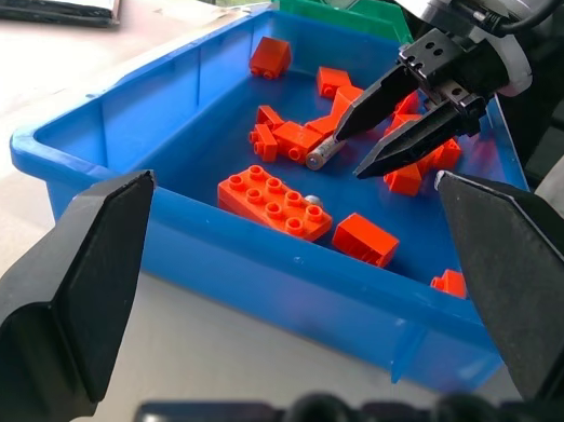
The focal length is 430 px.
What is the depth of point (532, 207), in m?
0.075
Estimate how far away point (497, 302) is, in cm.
8.0
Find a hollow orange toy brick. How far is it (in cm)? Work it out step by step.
Pixel: (252, 194)
Opposite edges: (223, 181), (330, 222)
Size in the image = √((330 - 223)² + (222 - 181)²) = 115 px
Actual size ≈ 6.6 cm
Distance = focal length · actual size / size in the image = 430 · 6.6 / 115 = 24.7 cm
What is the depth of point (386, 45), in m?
0.434
